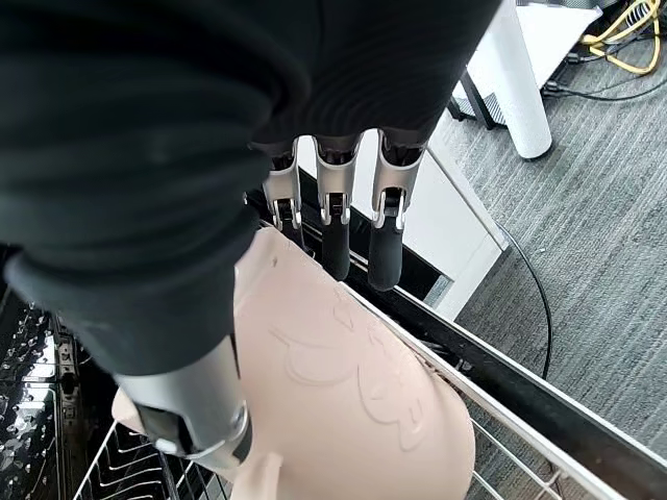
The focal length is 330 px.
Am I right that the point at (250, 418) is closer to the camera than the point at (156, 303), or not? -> No.
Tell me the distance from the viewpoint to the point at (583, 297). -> ~582 mm.
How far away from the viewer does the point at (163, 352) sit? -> ~62 mm.
